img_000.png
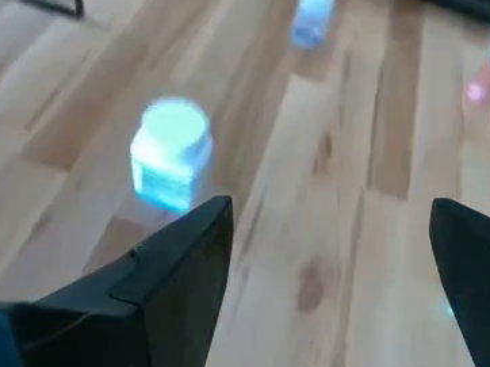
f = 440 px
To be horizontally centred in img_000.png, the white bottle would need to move right.
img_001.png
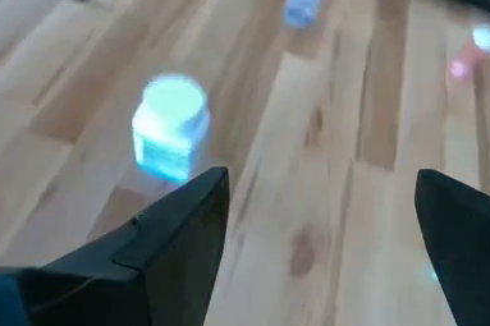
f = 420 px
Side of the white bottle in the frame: left.
